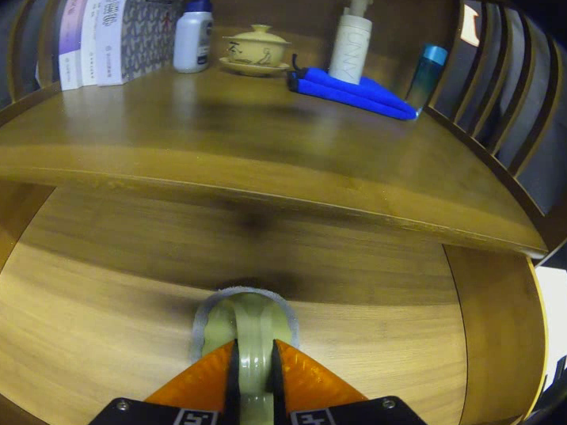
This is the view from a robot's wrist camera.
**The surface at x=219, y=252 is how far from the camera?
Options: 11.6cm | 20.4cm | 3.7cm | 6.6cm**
20.4cm

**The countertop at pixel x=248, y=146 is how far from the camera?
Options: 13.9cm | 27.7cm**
13.9cm

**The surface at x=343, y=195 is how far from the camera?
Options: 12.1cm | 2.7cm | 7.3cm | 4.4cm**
12.1cm

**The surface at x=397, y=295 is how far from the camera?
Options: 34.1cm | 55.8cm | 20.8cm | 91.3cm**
20.8cm

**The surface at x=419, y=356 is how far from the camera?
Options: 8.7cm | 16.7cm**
16.7cm

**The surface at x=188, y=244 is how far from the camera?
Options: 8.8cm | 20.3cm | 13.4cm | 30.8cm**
20.3cm

